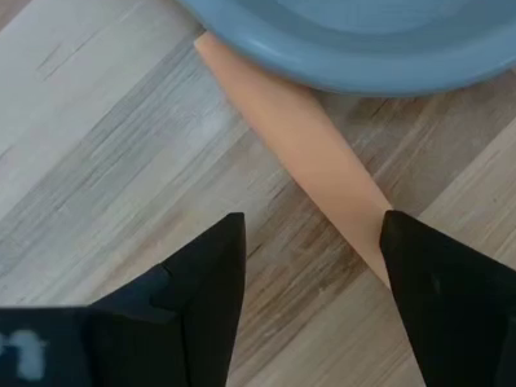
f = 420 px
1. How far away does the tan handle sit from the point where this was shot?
Approximately 12.3 cm.
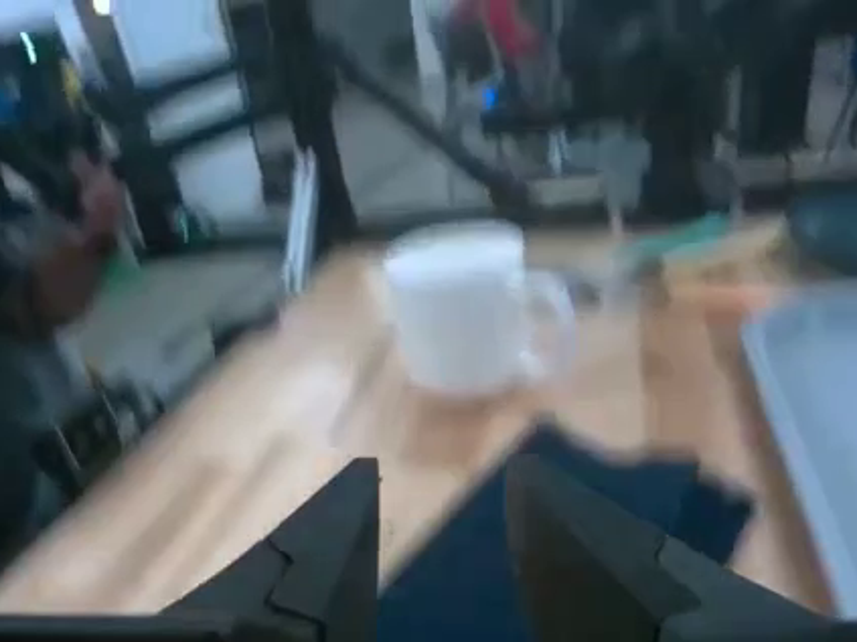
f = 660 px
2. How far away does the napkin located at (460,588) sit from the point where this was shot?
Approximately 27.4 cm.
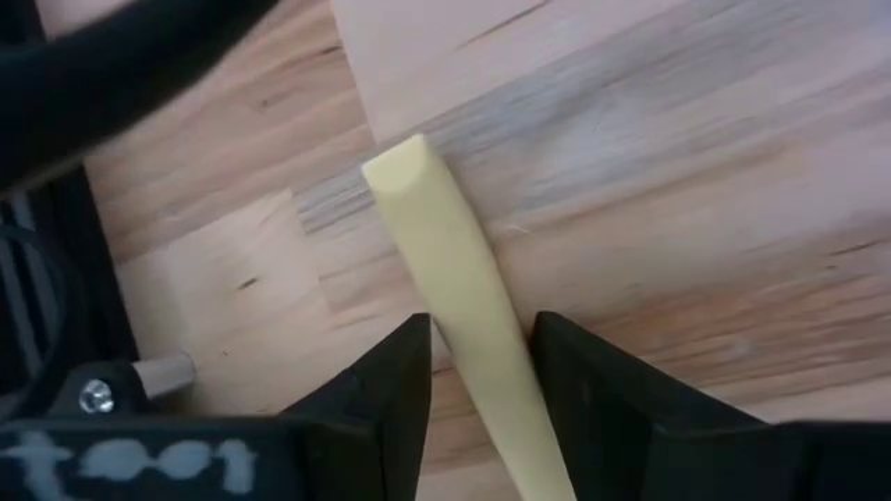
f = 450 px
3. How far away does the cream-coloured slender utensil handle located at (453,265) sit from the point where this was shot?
Approximately 10.7 cm.
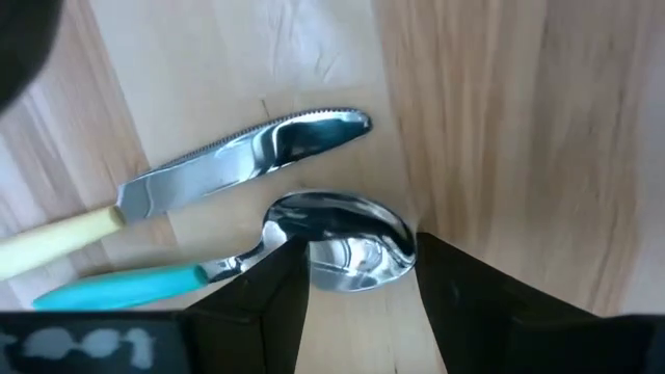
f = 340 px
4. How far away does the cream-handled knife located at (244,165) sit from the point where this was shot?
Approximately 11.7 cm.
